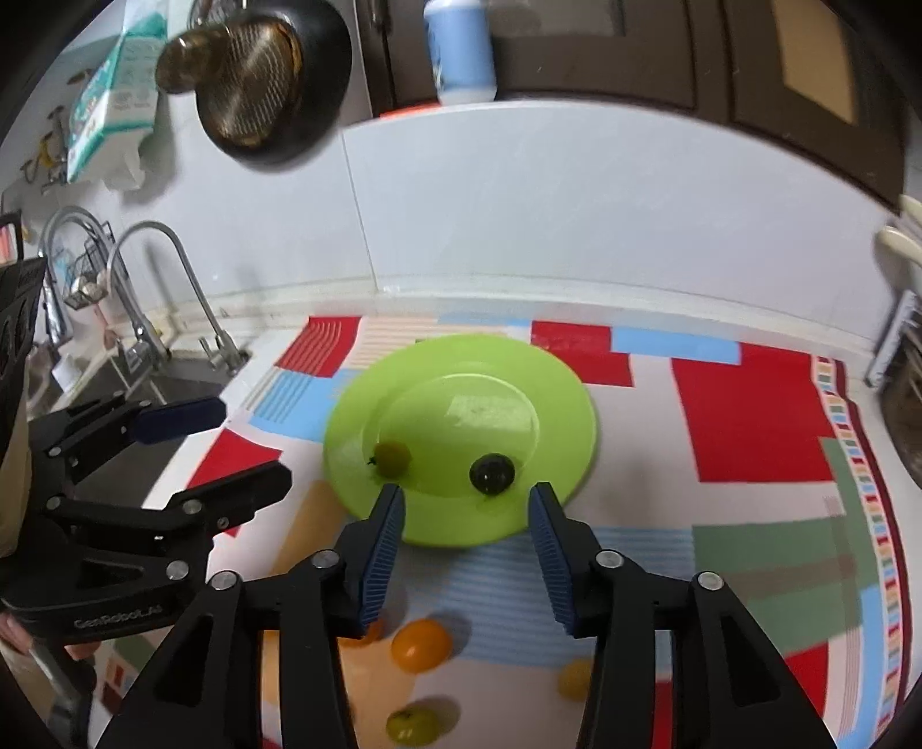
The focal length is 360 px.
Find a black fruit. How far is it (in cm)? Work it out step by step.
Pixel: (491, 473)
Edge pixels: (472, 484), (513, 463)
Size in pixels = √((513 - 472)² + (484 - 463)²) = 46 px
Real size ≈ 3.1 cm
Depth = focal length · real size / size in pixels = 360 · 3.1 / 46 = 24.3 cm
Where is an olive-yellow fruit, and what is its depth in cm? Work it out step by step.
Pixel: (392, 458)
Edge pixels: (384, 478), (396, 442)
Size in pixels = √((396 - 384)² + (478 - 442)²) = 38 px
Real size ≈ 2.8 cm
Depth = focal length · real size / size in pixels = 360 · 2.8 / 38 = 26.5 cm
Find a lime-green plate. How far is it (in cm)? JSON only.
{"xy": [461, 392], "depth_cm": 31.7}
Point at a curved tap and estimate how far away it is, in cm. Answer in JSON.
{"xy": [194, 282], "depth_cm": 33.7}
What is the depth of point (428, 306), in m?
0.39
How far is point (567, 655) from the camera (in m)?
0.16
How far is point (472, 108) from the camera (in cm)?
24.3
